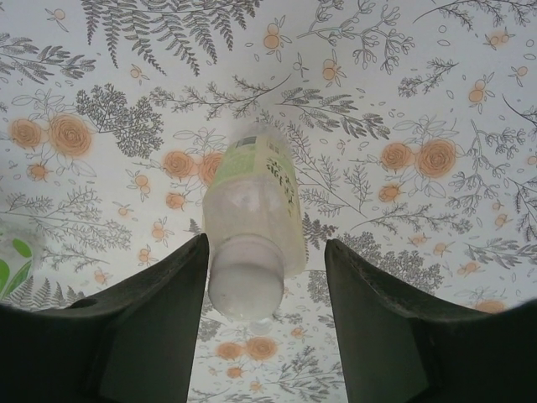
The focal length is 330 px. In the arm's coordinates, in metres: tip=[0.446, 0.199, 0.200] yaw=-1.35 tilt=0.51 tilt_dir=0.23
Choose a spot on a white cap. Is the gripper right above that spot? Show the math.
White cap: pixel (245, 290)
Spot straight below the gripper: (266, 242)
Gap right in the image ≈ -0.008 m
Gap up in the image ≈ -0.008 m
Image right, in the arm's axes = (cos(yaw), sin(yaw)) = (cos(-1.35), sin(-1.35)) = (0.219, -0.976)
Image up, in the arm's axes = (-sin(yaw), cos(yaw)) = (0.976, 0.219)
Move = gap right × image right + gap up × image up = -0.008 × (0.219, -0.976) + (-0.008) × (0.976, 0.219) = (-0.010, 0.006) m
Target = tip + move = (0.446, 0.199) + (-0.010, 0.006) = (0.436, 0.205) m
Length of the move = √((-0.010)² + 0.006²) = 0.012 m
Lined up (within 0.02 m)? 0.012 < 0.02, so yes
